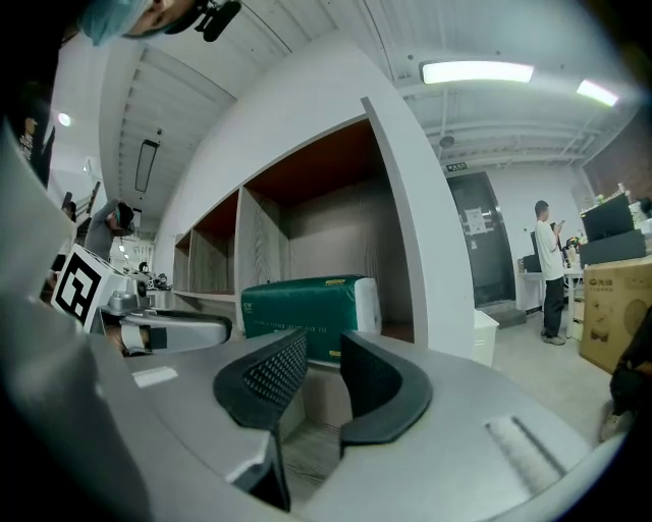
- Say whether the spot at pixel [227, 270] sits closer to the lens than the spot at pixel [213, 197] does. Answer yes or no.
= Yes
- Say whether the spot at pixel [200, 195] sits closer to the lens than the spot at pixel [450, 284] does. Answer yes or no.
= No
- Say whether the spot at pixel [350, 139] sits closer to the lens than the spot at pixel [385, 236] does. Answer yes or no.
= Yes
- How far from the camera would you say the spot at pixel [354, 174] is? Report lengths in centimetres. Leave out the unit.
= 26.6
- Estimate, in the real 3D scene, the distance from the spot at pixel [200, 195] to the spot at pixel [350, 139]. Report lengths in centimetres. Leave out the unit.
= 94.2
